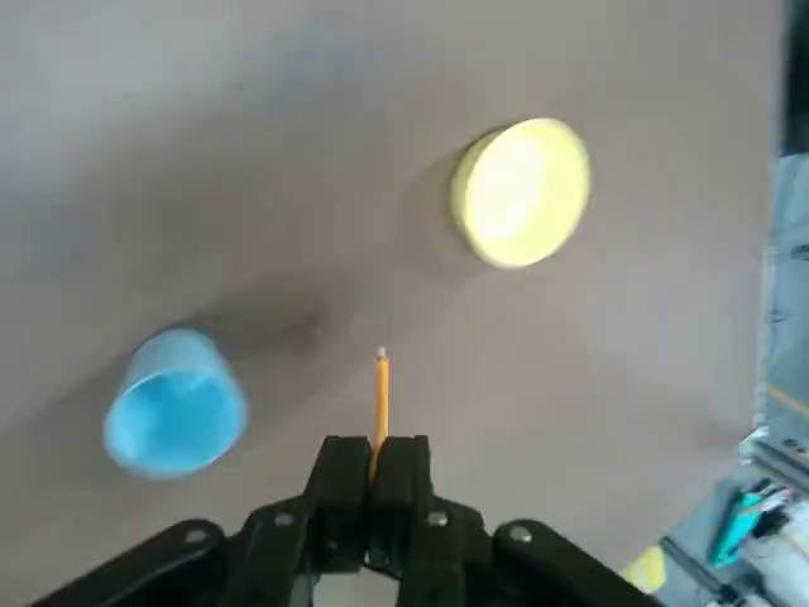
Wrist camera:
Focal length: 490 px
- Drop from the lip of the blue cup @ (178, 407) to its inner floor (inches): 3 inches
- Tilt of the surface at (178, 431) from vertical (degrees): 6°
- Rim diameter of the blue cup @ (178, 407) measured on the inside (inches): 3 inches
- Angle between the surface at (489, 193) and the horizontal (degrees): 3°
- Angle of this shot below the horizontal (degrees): 57°
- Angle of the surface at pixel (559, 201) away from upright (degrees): 16°
